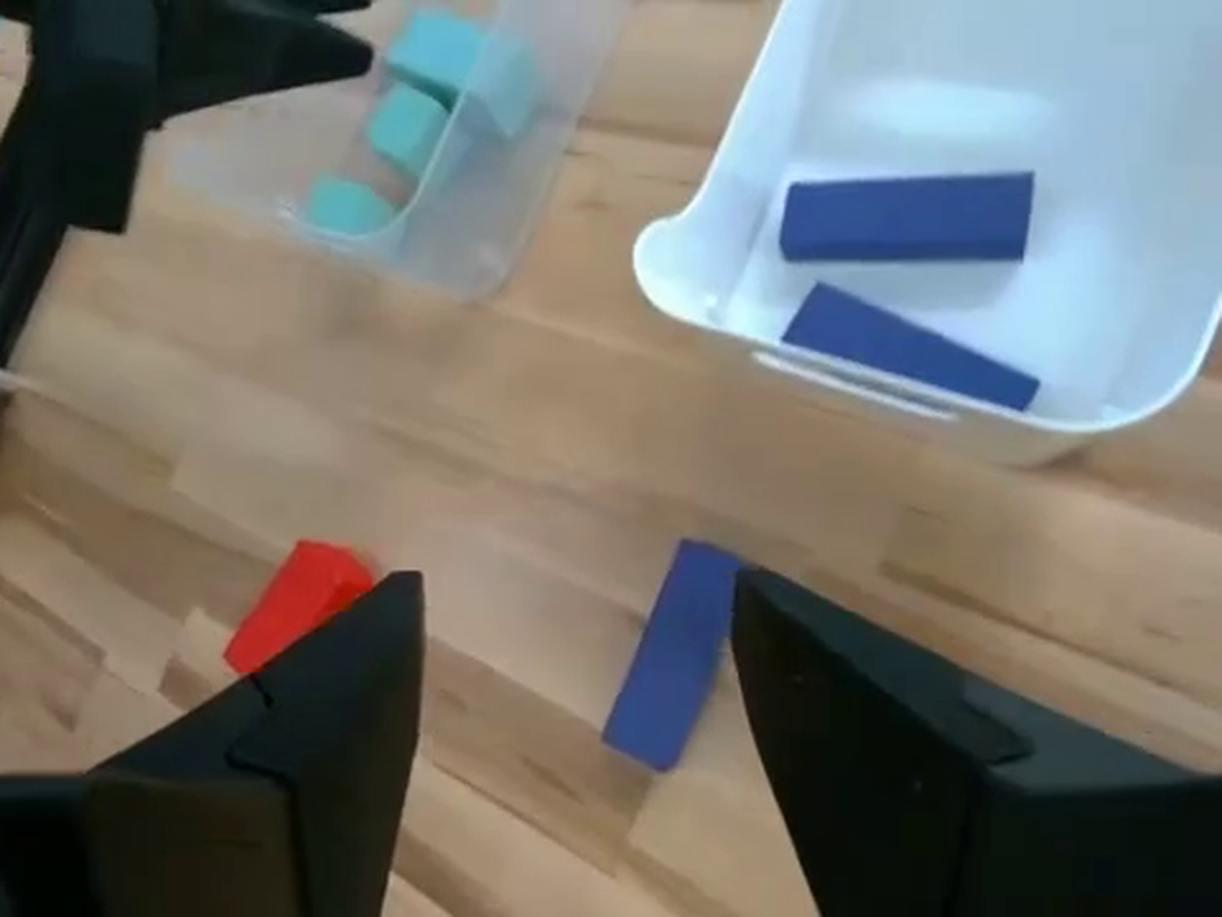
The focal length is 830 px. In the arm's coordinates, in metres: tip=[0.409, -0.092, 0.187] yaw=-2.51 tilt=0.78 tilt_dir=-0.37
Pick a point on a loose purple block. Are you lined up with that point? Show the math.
Loose purple block: at (670, 648)
Going straight down, the gripper lands at: (815, 653)
Error right in the image ≈ -0.045 m
Error up in the image ≈ 0.002 m
Image right, in the arm's axes = (cos(yaw), sin(yaw)) = (cos(-2.51), sin(-2.51)) = (-0.807, -0.590)
Image up, in the arm's axes = (-sin(yaw), cos(yaw)) = (0.590, -0.807)
Move = error right * image right + error up * image up = -0.045 * (-0.807, -0.590) + 0.002 * (0.590, -0.807) = (0.037, 0.025) m
New position = tip + move = (0.409, -0.092) + (0.037, 0.025) = (0.446, -0.067) m
Length of the move = sqrt(0.037^2 + 0.025^2) = 0.045 m
Lined up (within 0.02 m)? 0.045 >= 0.02, so no
